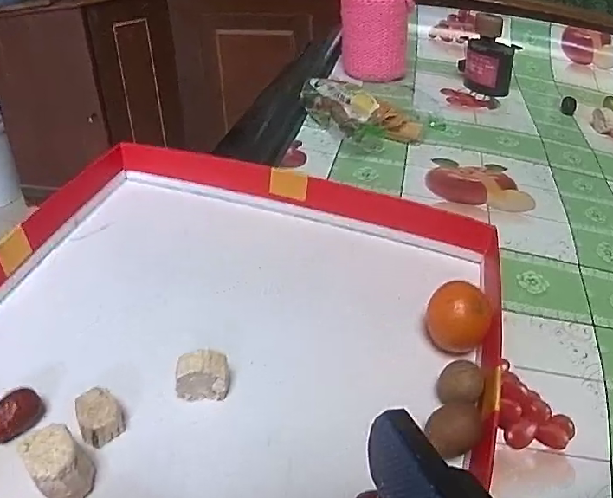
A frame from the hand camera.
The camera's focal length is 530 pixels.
How much further away from here is the red tray at (380, 206) than point (402, 442)? Reply in plain English.
Along the viewing axis, the red tray at (380, 206) lies beyond point (402, 442) by 22.8 cm.

Which lies at a shorter distance from the camera: point (209, 287) or point (100, 147)? Reply in plain English.
The nearer to the camera, of point (209, 287) and point (100, 147), is point (209, 287).

In three-dimensional space, how far apart are point (402, 442) and the red tray at (380, 206)? Reply in plain English.
The real-world distance between point (402, 442) and the red tray at (380, 206) is approximately 23.8 cm.

Estimate how far point (3, 363) lies from point (287, 467) in the physical scene. Reply in plain English.
The 3D distance between point (287, 467) and point (3, 363) comes to 14.6 cm.

How far does point (96, 195) lie from the point of view of this shot? Reply in plain English.
In camera coordinates, point (96, 195) has a depth of 33.2 cm.

Looking at this photo, what's the depth of point (3, 363)? Reply in plain English.
From where the picture was taken, point (3, 363) is about 22.6 cm away.

